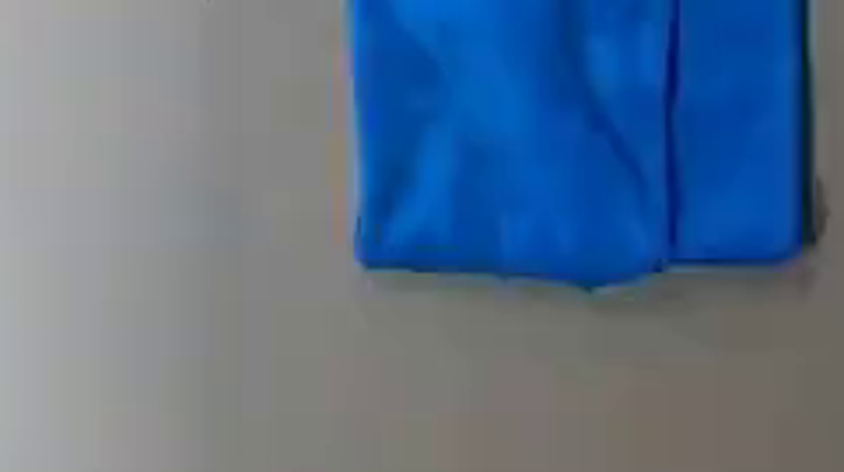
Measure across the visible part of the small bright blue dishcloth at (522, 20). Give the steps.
Real size ≈ 17.2 cm
Edges: (348, 20), (807, 20)
Size in the image = 807 − 348 = 459 px
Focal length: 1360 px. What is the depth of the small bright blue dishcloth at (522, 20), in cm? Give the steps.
Depth = focal length × real size ÷ size in the image = 1360 × 17.2 ÷ 459 = 51.0 cm
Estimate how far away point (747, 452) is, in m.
0.542
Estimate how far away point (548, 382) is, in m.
0.540
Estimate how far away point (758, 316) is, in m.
0.531
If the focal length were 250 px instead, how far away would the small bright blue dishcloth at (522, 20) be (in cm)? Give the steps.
Depth = focal length × real size ÷ size in the image = 250 × 17.2 ÷ 459 = 9.4 cm
